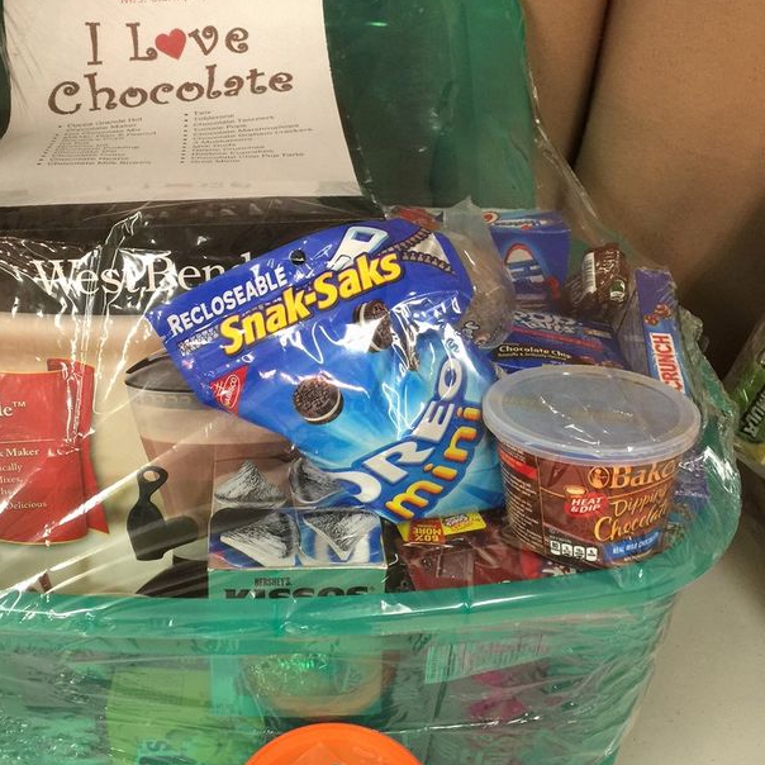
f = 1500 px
**Guess the length of the clear tub lid @ (590, 416). Report lengths in centimetres.**
approximately 10.7 centimetres

**How wide is the plastic tub of dipping chocolate @ (588, 459) where the fingers would close on it in centimetres?**
approximately 10.4 centimetres

**What's the actual width across the brown candy wrapper @ (599, 284) in centimetres?**
approximately 4.6 centimetres

**What's the actual width across the blue oreo snack bag @ (351, 362) in centimetres?**
approximately 17.3 centimetres

**How far should the jaws open to grab the hershey's kisses box @ (289, 538) in centimetres?**
approximately 8.9 centimetres

**Now determine: the plastic tub of dipping chocolate @ (588, 459) or the brown candy wrapper @ (599, 284), which is farther from the camera?**
the brown candy wrapper

